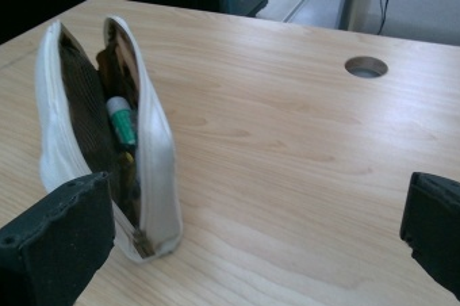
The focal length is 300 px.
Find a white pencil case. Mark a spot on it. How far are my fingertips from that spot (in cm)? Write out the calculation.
Where the fingertips would meet: pixel (255, 179), depth ≈ 11.2 cm
White pencil case: pixel (144, 186), depth ≈ 16.6 cm
Ahead = object depth - fingertip depth = 16.6 - 11.2 = 5.4 cm
Right of the fingertips ≈ -5.8 cm
Down from the fingertips ≈ 0.7 cm
Straight-line distance = sqrt(ahead^2 + right^2 + down^2) = sqrt(5.4^2 + (-5.8)^2 + 0.7^2) = 8.0 cm
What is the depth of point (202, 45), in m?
0.424
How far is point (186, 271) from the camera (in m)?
0.209
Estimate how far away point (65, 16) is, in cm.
54.0
